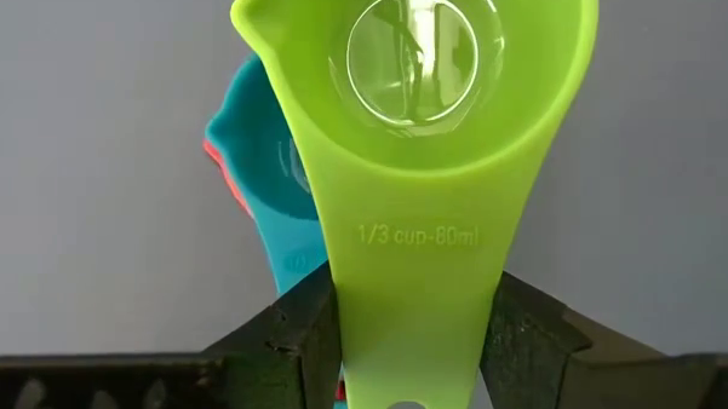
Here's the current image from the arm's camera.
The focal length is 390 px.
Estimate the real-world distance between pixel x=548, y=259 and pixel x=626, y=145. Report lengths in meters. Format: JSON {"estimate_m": 0.065}
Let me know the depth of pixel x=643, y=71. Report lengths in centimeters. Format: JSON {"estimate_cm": 18.3}
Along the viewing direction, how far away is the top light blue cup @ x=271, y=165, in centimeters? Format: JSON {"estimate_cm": 13.7}
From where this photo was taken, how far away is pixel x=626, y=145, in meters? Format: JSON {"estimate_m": 0.180}
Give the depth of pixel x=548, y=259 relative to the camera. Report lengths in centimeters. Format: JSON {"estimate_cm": 17.8}
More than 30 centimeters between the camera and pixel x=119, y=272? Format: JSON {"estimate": false}
